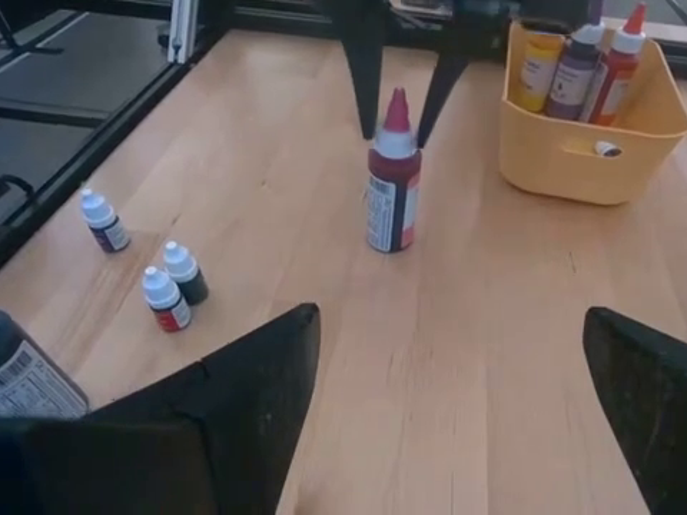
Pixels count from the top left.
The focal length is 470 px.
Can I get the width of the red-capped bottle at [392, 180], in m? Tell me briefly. The red-capped bottle at [392, 180] is roughly 0.03m across.
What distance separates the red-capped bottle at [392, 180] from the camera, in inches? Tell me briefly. The distance from the camera to the red-capped bottle at [392, 180] is 12in.
